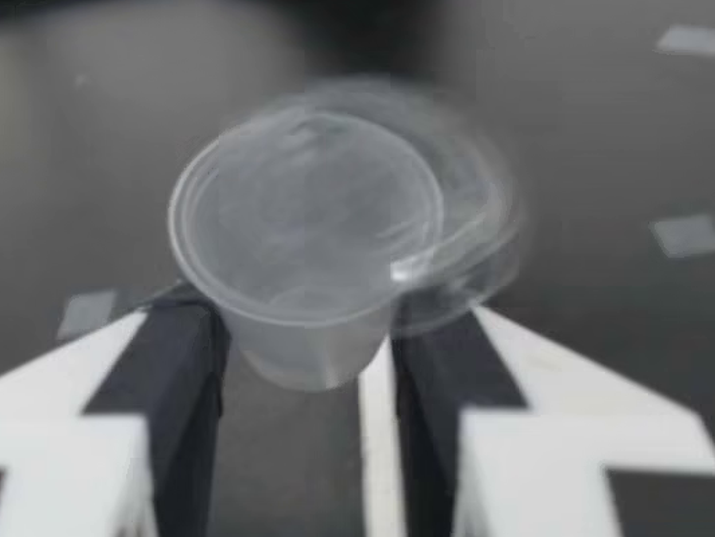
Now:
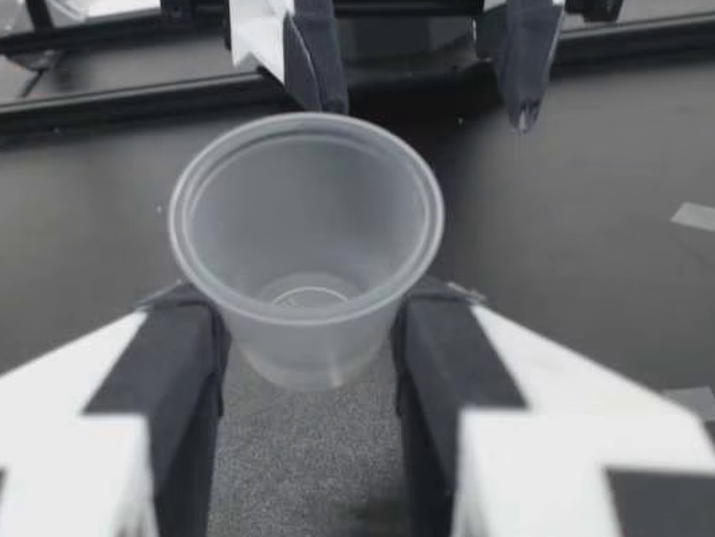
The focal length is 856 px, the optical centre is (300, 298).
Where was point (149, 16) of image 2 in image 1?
out of view
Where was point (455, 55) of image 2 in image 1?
out of view
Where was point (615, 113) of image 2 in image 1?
out of view
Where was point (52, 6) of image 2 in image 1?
out of view
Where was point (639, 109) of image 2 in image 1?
out of view
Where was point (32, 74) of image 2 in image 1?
out of view
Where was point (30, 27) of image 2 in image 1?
out of view
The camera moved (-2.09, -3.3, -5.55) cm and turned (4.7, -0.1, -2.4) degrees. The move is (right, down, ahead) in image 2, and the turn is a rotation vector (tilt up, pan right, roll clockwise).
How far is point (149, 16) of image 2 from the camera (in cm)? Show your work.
Same point in image 1: out of view, so can't triangulate
Depth ≈ 75.5 cm
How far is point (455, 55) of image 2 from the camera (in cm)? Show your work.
Same point in image 1: out of view, so can't triangulate
Depth ≈ 52.6 cm
